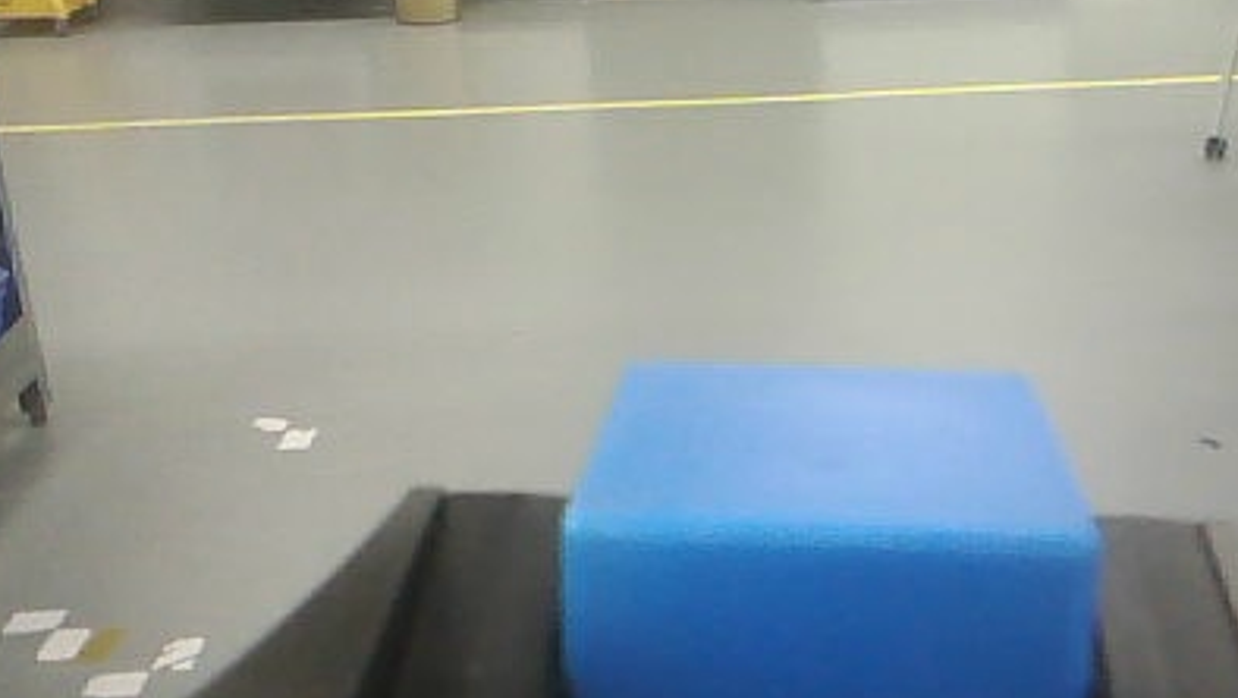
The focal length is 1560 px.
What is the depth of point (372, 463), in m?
2.341
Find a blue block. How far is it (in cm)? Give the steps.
Pixel: (831, 570)
Opposite edges: (569, 671), (1087, 687)
Apparent span = sqrt((1087 - 569)^2 + (687 - 671)^2) = 518 px
Actual span: about 3.1 cm
Distance = focal length * actual span / apparent span = 1560 * 3.1 / 518 = 9.3 cm
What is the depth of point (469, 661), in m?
0.093
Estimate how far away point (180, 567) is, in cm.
208.8
